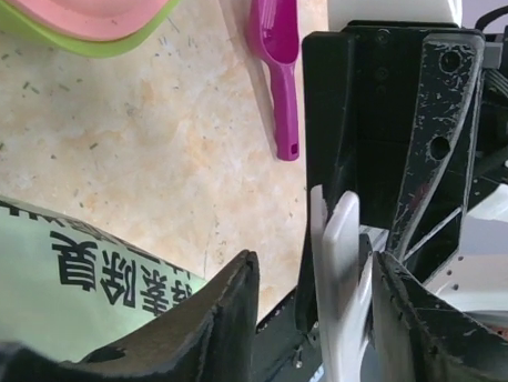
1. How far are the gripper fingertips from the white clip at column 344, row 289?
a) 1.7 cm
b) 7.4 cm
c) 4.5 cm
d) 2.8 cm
a
